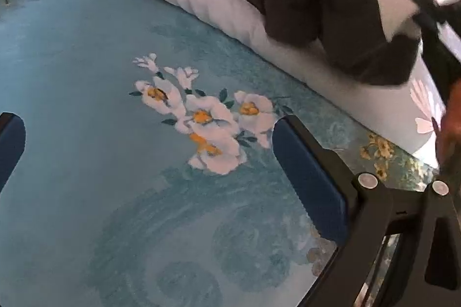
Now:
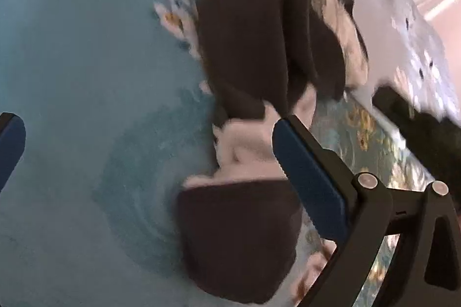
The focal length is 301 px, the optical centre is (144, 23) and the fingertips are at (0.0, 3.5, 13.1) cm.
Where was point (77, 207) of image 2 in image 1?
[70, 288]
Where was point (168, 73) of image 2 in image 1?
[155, 154]
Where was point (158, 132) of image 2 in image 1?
[146, 217]
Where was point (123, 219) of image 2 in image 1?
[116, 297]
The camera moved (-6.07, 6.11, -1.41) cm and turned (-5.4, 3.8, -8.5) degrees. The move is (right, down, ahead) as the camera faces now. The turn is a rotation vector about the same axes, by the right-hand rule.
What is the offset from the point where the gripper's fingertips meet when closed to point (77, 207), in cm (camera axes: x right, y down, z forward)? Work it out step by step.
In image 1: (70, 288)
Lens distortion: too large to triangulate
Depth ≈ 23.3 cm
Right of the camera ≈ -6.2 cm
Down from the camera ≈ 16.8 cm
Offset = (right, down, depth) − fingertips = (-6.2, 16.8, 23.3) − (0.0, 3.5, 13.1) = (-6.2, 13.3, 10.2) cm
Between the fingers? no
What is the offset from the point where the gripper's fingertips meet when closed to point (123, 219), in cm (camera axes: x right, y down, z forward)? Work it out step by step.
In image 1: (116, 297)
Lens distortion: too large to triangulate
Depth ≈ 24.1 cm
Right of the camera ≈ -2.1 cm
Down from the camera ≈ 18.6 cm
Offset = (right, down, depth) − fingertips = (-2.1, 18.6, 24.1) − (0.0, 3.5, 13.1) = (-2.1, 15.1, 11.0) cm
Between the fingers? no
